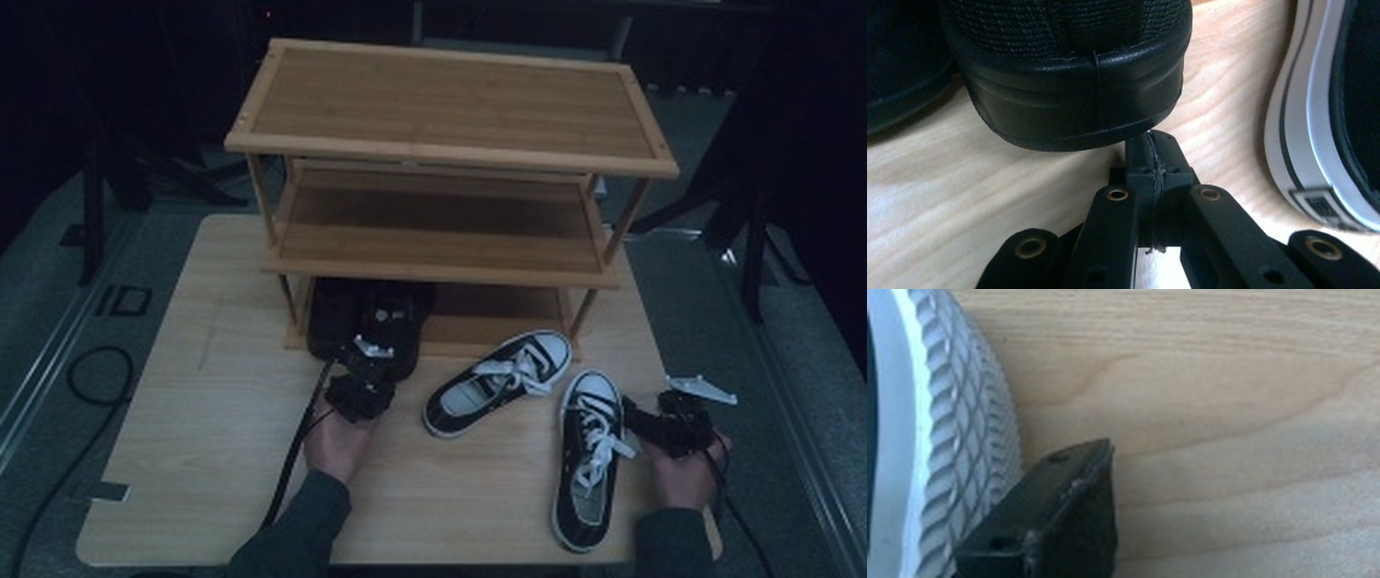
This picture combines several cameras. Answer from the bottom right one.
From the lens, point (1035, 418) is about 5.1 inches away.
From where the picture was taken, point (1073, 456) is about 3.5 inches away.
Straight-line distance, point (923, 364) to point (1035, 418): 1.7 inches.
